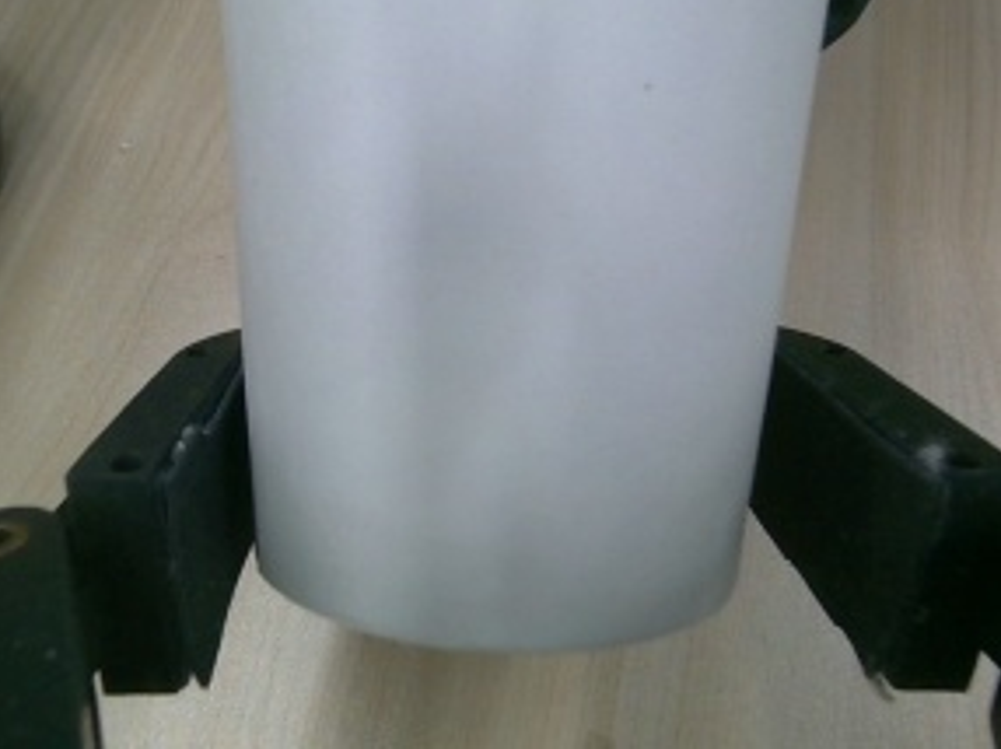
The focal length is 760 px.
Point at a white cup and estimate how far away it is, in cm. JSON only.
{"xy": [523, 75], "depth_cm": 5.3}
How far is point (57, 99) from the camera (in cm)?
18.3
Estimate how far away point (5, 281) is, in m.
0.166
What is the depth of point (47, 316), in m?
0.162
